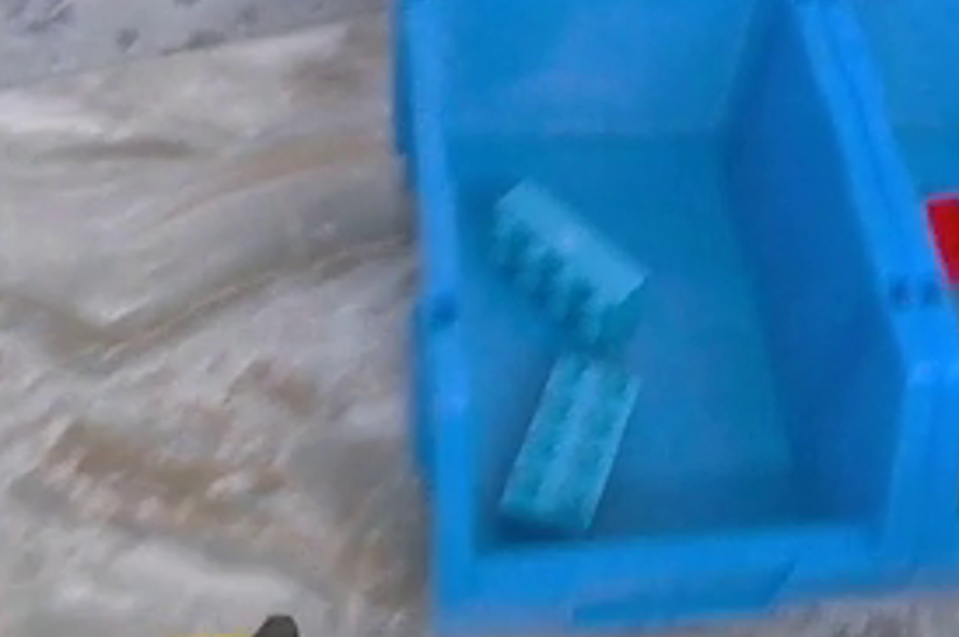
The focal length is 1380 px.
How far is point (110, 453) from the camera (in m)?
0.478
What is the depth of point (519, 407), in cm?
50.8
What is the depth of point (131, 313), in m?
0.514
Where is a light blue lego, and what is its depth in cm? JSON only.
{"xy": [568, 453], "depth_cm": 47.9}
